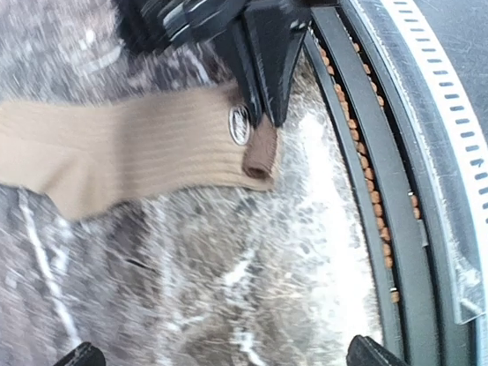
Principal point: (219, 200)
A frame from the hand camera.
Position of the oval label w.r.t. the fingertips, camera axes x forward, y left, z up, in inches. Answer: (3.9, -0.4, 4.1)
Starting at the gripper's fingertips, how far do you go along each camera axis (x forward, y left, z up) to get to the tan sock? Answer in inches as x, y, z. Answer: (4.4, 3.6, 3.3)
